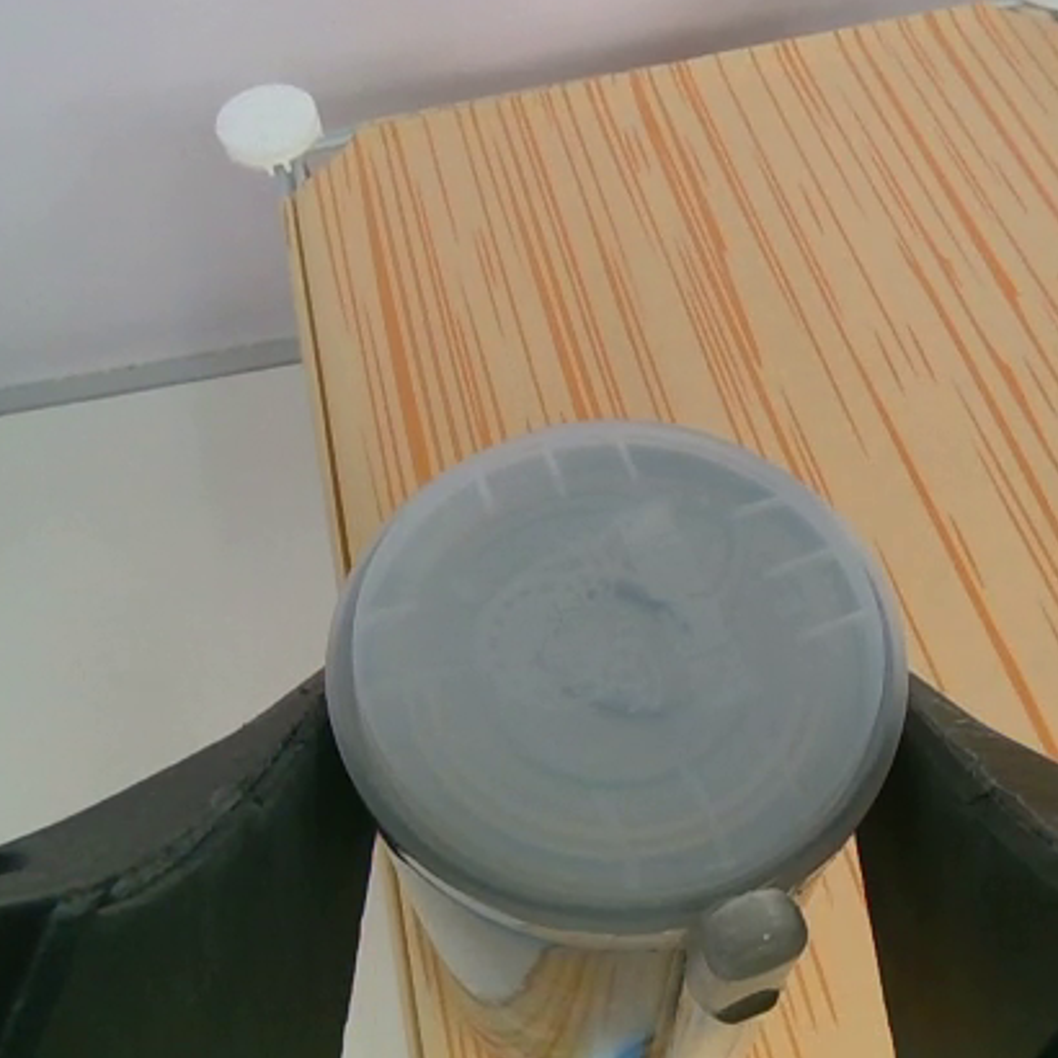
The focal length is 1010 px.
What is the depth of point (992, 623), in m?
0.271
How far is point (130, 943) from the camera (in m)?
0.068
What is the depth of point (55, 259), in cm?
61.3
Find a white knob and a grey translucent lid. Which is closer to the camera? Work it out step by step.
White knob: pixel (272, 122), depth ≈ 34.8 cm
Grey translucent lid: pixel (615, 661), depth ≈ 11.0 cm
Compare the depths: 11.0 < 34.8
Answer: grey translucent lid
